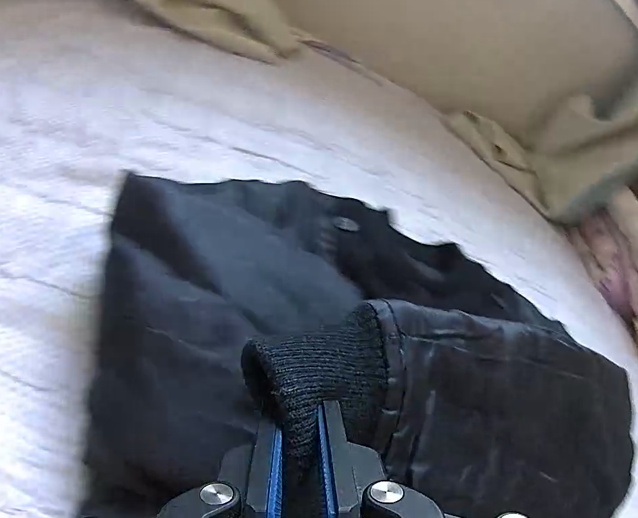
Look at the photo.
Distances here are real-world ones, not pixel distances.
The point at 474,274 from the point at 183,460, distance? Tell me briefly.
=> ~35.1 centimetres
Would you say the point at 411,279 lies more than 20 centimetres from where the camera is?
=> yes
Quick check: how far is the point at 411,279 from the point at 527,161? Tell me briefly.
=> Approximately 67.0 centimetres.
What's the depth to the point at 594,201? Tell me briefly.
=> Roughly 73.7 centimetres from the viewpoint.
What depth would a depth sensor at the camera report for the point at 183,460? Tell me briefly.
=> Roughly 14.7 centimetres from the viewpoint.
which of the point at 474,274 and the point at 527,161 does the camera see from farther away
Tell me briefly.
=> The point at 527,161 is the more distant one.
For the point at 182,193 and the point at 592,40, which is farther from the camera? Tell me briefly.
=> It would be the point at 592,40.
Please give distance of the point at 182,193 from the point at 594,201. Tell me briefly.
=> Roughly 84.1 centimetres in a straight line.
